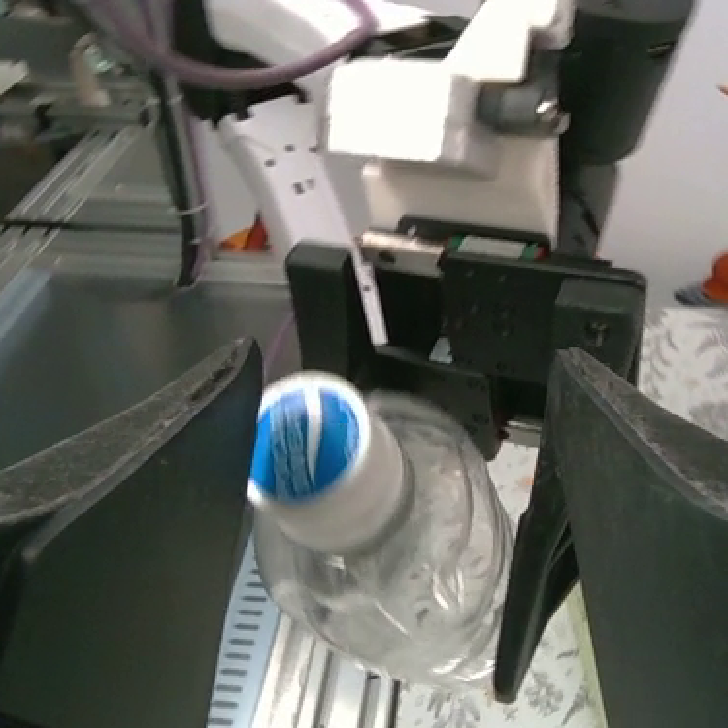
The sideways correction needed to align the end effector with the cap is 0.014 m left.
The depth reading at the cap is 0.147 m.
